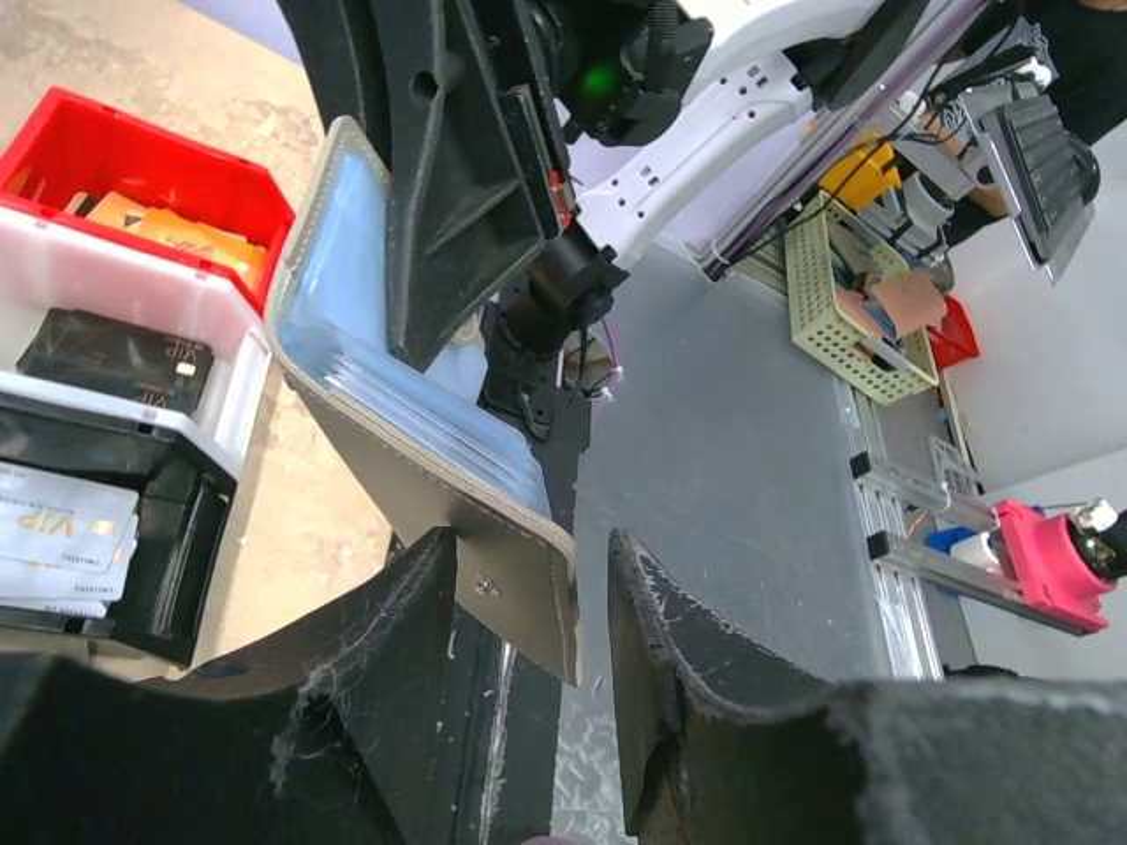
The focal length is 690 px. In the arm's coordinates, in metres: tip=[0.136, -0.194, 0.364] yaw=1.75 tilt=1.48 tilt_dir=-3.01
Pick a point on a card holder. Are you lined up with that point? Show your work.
Card holder: pixel (432, 458)
Going straight down, the gripper lands at: (273, 786)
Offset right in the picture: about -0.029 m (as if seen from straight overhead; perspective puts the point's pixel right of the landing spot)
Offset up in the picture: about 0.005 m
Picture right, in the arm's axes = (cos(yaw), sin(yaw)) = (cos(1.75), sin(1.75)) = (-0.178, 0.984)
Picture up, in the arm's axes = (-sin(yaw), cos(yaw)) = (-0.984, -0.178)
Move = offset right * picture right + offset up * picture up = -0.029 * (-0.178, 0.984) + 0.005 * (-0.984, -0.178) = (0.000, -0.029) m
Target = tip + move = (0.136, -0.194) + (0.000, -0.029) = (0.136, -0.223) m
Distance to move = sqrt(0.000^2 + (-0.029)^2) = 0.029 m
Lined up (within 0.02 m)? 0.029 >= 0.02, so no
